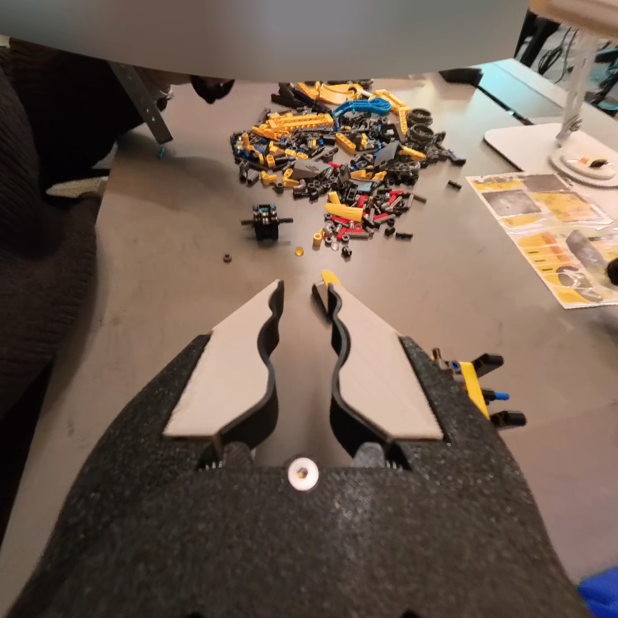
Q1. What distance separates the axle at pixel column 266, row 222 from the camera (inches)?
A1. It's 8.7 in away.

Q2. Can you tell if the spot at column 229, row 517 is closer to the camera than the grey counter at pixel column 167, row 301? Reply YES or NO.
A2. YES

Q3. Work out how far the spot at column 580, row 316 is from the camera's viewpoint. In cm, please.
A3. The depth is 21.7 cm.

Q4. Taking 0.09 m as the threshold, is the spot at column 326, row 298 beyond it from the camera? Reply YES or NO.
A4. YES

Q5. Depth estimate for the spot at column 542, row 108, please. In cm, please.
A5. I'd estimate 43.9 cm.

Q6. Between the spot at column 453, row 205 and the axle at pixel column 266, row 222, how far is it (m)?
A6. My estimate is 0.212 m.

